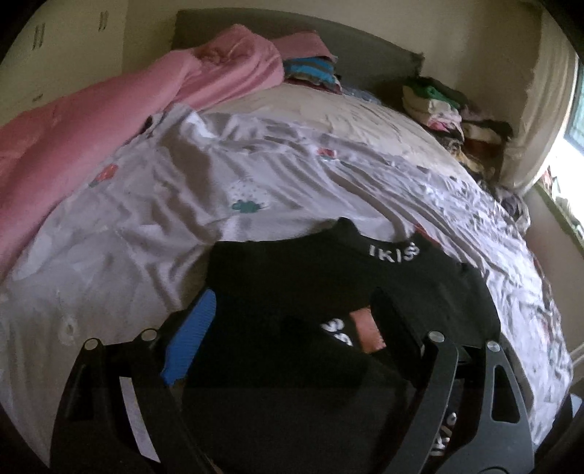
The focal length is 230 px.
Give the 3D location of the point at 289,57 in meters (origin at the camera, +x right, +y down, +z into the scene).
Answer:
(-0.010, -1.120, 1.120)

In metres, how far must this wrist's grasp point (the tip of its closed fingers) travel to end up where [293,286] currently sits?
0.074

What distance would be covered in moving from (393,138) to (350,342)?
86.5 centimetres

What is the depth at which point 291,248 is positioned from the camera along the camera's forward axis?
0.236 meters

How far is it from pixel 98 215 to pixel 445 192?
2.391 ft

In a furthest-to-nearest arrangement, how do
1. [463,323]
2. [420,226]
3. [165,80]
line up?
[165,80]
[420,226]
[463,323]

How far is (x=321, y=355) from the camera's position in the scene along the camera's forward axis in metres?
0.158

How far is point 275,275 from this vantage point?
20.6 cm

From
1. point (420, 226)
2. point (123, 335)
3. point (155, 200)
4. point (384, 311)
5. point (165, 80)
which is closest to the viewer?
point (384, 311)

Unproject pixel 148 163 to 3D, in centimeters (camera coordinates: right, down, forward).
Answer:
(-25.7, -12.4, 33.0)

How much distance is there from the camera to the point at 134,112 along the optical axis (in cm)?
33.4

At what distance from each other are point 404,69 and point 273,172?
1901mm

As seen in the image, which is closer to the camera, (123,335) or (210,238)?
(123,335)

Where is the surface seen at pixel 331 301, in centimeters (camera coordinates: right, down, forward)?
(3.7, 6.5, 20.2)

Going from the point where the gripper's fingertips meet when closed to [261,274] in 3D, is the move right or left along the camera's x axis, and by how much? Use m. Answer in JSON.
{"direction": "left", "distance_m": 0.027}

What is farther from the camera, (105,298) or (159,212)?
(159,212)

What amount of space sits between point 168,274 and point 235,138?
355mm

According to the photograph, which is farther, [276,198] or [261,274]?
[276,198]

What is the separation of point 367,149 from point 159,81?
1.836 feet

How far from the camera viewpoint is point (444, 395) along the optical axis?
0.126 ft

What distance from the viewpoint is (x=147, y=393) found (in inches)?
1.60

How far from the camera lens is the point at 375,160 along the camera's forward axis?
1.656ft

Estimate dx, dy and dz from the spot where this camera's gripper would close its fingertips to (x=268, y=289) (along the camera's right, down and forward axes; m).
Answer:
(-0.020, 0.016, 0.062)

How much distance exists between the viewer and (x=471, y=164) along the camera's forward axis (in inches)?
49.76

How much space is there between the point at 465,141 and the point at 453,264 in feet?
5.215

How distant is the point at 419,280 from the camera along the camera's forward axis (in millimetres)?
244

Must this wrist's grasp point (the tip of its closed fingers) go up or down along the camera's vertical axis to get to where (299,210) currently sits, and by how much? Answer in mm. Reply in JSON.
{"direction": "up", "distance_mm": 63}
